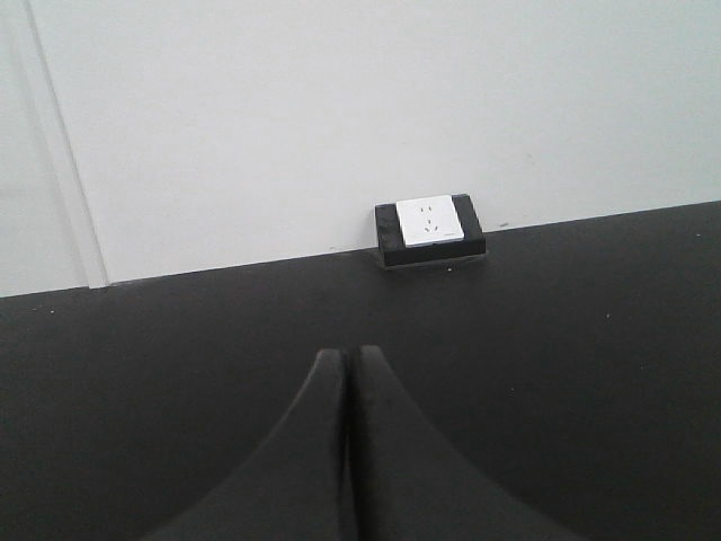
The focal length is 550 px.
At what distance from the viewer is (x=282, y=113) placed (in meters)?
0.80

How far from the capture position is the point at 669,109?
0.84 m

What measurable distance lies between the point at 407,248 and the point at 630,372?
0.35 meters

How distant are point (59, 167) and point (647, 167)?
87.8cm

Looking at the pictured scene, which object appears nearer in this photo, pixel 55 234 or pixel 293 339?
pixel 293 339

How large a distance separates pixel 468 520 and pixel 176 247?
83.3 cm

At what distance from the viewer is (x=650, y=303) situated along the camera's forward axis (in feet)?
1.99

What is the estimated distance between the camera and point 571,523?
0.35 meters

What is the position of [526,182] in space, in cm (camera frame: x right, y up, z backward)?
(27.8, 9.7, -86.3)

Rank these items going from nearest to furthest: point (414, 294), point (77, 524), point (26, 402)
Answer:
point (77, 524) → point (26, 402) → point (414, 294)

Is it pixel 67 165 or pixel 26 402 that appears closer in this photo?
pixel 26 402

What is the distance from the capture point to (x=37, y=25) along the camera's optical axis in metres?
0.74

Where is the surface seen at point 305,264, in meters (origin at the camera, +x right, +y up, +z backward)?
(-0.063, -0.030, -0.846)

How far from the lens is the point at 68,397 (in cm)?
57.0

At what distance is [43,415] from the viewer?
21.46 inches

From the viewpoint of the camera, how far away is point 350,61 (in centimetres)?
78.5

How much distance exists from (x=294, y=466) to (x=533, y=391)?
1.475ft

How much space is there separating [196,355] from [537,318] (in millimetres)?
377

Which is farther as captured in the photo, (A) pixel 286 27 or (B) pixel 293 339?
(A) pixel 286 27

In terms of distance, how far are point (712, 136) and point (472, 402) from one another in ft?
2.18

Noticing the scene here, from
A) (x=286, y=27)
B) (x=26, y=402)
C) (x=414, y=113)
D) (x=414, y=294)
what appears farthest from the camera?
(x=414, y=113)

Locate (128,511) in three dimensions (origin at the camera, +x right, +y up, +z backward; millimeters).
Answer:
(-160, -196, -412)

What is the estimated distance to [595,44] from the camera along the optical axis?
799 mm
